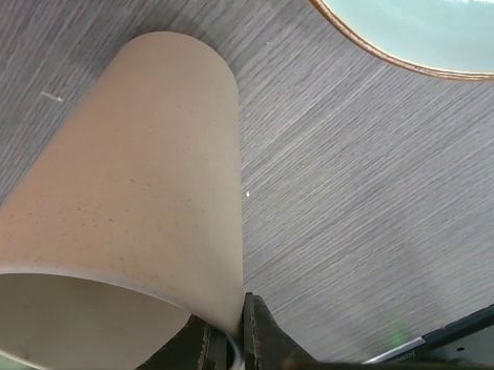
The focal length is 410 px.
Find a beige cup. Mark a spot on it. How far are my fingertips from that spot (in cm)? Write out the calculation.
Where the fingertips would meet: at (233, 296), depth ≈ 14.9 cm
Beige cup: at (114, 243), depth ≈ 9.6 cm
Ahead = object depth - fingertip depth = 9.6 - 14.9 = -5.3 cm
Right of the fingertips ≈ -2.7 cm
Down from the fingertips ≈ -1.9 cm
Straight-line distance = √(ahead² + right² + down²) = √((-5.3)² + (-2.7)² + (-1.9)²) = 6.2 cm
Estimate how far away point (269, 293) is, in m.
0.323
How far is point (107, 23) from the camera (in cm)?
18.8
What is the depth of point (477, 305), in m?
0.331
